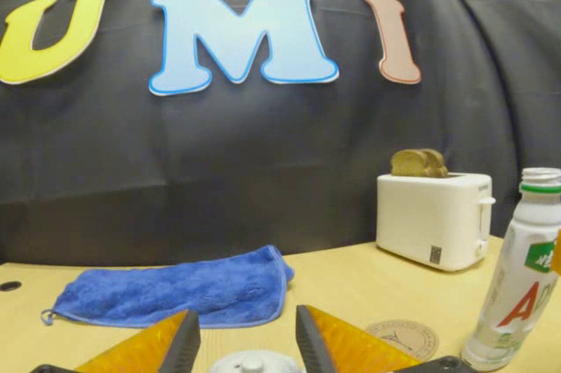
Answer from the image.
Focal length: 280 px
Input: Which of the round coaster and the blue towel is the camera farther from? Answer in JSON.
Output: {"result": "blue towel"}
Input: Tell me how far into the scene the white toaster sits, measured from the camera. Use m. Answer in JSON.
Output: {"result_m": 0.342}
